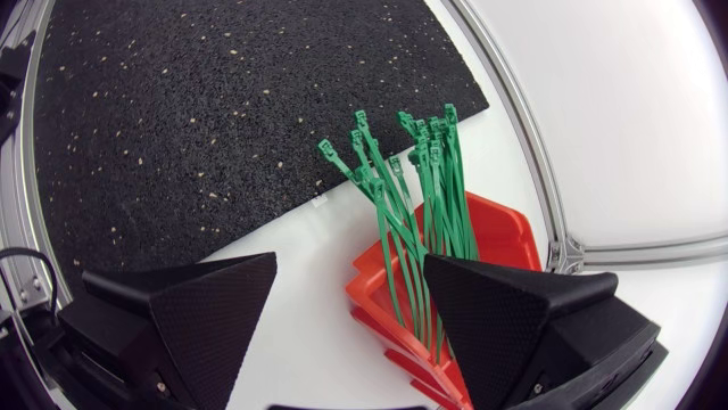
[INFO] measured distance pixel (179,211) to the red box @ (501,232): 27.8 centimeters
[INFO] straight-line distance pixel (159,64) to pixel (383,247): 26.5 centimeters
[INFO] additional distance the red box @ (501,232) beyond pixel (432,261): 9.2 centimeters
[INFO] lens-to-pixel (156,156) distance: 17.3 centimeters
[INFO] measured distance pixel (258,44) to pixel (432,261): 25.0 centimeters
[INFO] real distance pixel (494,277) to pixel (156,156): 24.3 centimeters
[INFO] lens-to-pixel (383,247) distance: 17.4 centimeters
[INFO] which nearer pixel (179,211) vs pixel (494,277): pixel (494,277)
